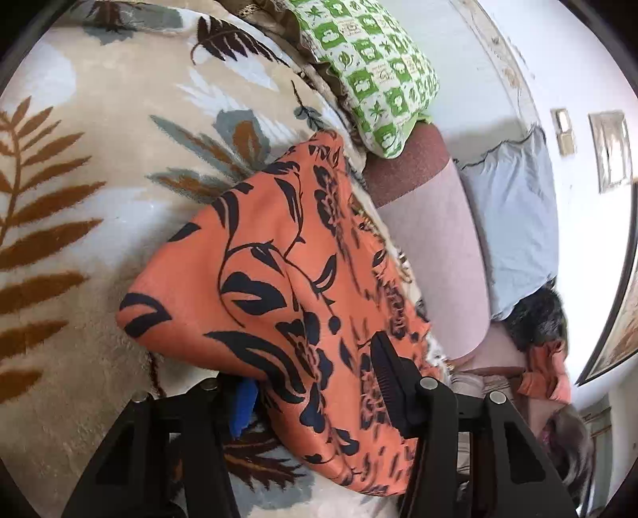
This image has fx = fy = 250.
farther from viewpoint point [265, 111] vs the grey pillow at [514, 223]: the grey pillow at [514, 223]
